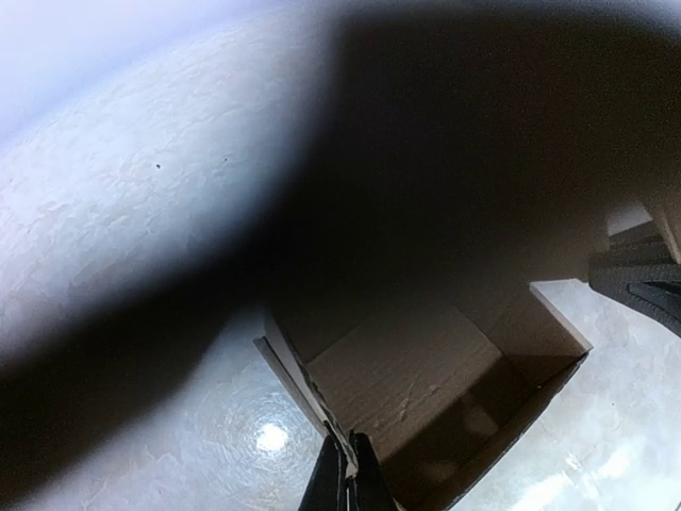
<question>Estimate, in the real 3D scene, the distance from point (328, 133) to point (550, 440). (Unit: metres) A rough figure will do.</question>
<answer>Roughly 0.28 metres</answer>
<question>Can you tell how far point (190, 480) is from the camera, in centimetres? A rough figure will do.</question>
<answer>Roughly 17 centimetres</answer>
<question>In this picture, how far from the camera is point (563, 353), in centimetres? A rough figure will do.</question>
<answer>Roughly 16 centimetres</answer>
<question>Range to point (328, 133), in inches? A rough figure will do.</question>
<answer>Roughly 12 inches</answer>
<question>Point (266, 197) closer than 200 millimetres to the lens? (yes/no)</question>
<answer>No</answer>
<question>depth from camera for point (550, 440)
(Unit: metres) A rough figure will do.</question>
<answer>Roughly 0.17 metres</answer>
